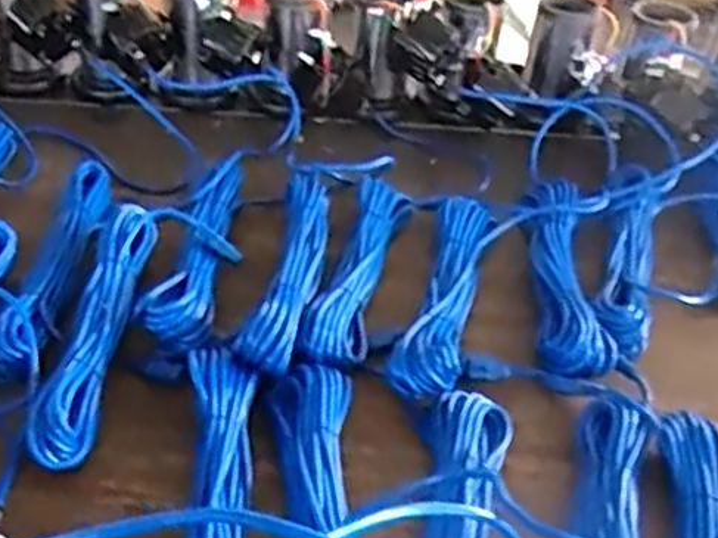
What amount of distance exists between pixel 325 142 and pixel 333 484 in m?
0.688

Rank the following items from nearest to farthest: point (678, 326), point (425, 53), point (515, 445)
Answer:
1. point (515, 445)
2. point (678, 326)
3. point (425, 53)

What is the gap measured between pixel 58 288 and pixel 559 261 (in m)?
0.599

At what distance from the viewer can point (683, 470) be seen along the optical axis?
0.861m

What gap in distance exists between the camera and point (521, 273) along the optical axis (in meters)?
1.156

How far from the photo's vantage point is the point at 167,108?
1435 millimetres

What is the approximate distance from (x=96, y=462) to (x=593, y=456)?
0.476 m

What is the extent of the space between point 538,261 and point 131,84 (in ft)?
2.295

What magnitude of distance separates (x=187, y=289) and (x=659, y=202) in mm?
647

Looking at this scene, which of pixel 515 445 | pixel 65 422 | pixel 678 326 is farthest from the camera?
pixel 678 326

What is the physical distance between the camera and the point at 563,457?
92.0cm

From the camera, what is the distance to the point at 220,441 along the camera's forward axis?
2.740ft

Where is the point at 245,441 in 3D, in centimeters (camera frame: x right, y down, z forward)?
(-10.7, 16.2, 84.5)

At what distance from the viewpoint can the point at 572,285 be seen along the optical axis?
3.578 feet

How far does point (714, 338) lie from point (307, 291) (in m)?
0.490

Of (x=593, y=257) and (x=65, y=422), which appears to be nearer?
(x=65, y=422)

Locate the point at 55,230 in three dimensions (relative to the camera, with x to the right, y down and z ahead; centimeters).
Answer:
(-36.5, -4.6, 106.8)

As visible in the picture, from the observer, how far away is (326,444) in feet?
2.795

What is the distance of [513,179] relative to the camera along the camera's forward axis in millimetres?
1394

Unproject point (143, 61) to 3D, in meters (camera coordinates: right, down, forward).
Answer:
(-0.318, -0.308, 1.325)

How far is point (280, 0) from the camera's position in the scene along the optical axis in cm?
133.2

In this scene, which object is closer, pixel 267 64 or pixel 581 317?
pixel 581 317

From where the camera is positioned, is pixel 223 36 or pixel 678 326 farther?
pixel 223 36
